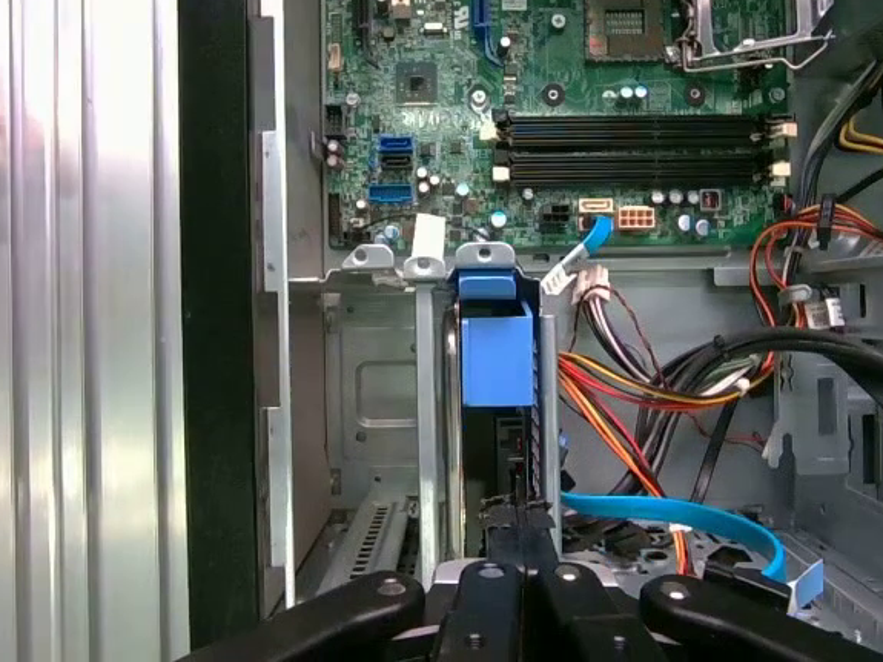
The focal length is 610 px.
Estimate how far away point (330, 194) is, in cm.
31.1
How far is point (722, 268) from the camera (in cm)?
32.1
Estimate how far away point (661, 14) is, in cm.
31.6
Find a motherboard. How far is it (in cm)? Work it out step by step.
Position in the image: (513, 97)
Edges: (324, 88), (788, 88)
Apparent size = 788 - 324 = 464 px
Physical size ~ 24.3 cm
Depth = focal length * physical size / apparent size = 610 * 24.3 / 464 = 31.9 cm
